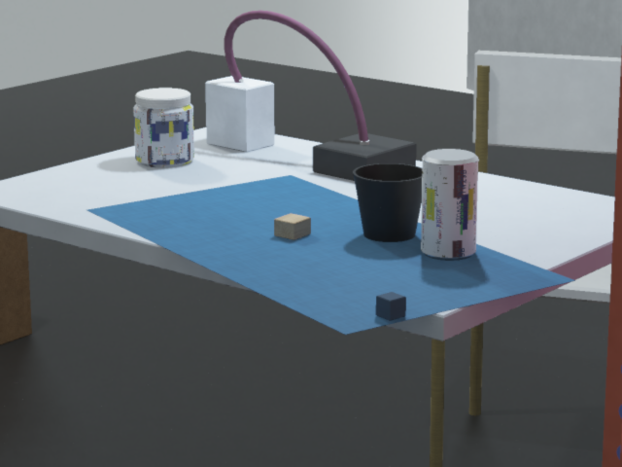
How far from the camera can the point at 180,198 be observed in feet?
7.74

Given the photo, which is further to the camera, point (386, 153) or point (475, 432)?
point (475, 432)

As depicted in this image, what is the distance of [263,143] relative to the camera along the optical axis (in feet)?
8.64

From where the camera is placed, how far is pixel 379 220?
84.65 inches

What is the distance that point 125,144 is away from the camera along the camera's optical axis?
21.962ft

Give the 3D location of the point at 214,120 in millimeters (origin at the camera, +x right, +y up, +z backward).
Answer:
(-145, 170, -2640)

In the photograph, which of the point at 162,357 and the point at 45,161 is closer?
the point at 162,357

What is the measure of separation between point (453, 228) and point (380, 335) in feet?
8.40

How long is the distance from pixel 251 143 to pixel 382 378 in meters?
1.79

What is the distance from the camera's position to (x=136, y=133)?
252.7 cm

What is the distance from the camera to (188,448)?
390.8cm

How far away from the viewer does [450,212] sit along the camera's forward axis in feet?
6.78

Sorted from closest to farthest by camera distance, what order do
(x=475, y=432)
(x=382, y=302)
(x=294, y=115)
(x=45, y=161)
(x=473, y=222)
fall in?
1. (x=382, y=302)
2. (x=473, y=222)
3. (x=475, y=432)
4. (x=45, y=161)
5. (x=294, y=115)

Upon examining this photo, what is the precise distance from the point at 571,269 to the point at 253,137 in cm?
67.8

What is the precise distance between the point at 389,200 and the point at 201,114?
16.771ft

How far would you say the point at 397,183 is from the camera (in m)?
2.13

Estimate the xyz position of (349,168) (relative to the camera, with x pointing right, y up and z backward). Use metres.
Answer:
(0.053, 0.090, -2.447)
